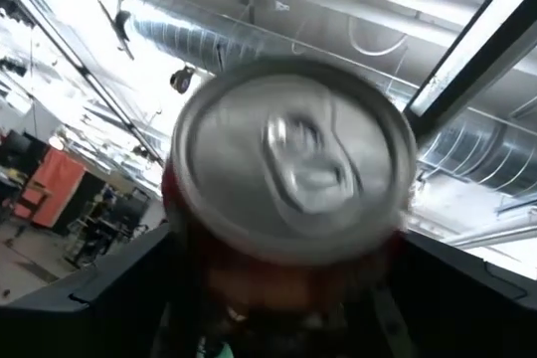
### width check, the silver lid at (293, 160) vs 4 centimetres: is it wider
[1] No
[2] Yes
2

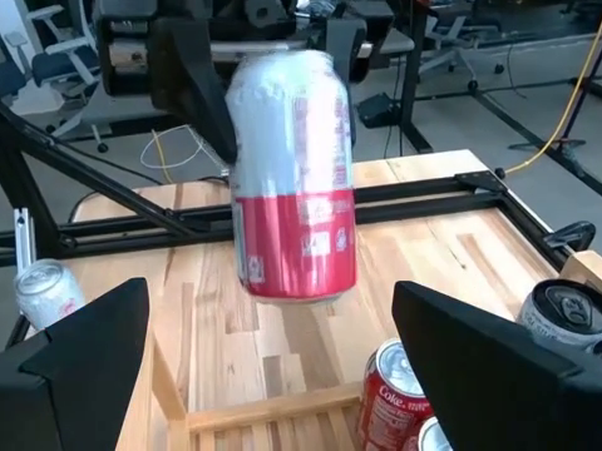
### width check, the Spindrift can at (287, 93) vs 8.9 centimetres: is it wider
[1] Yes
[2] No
2

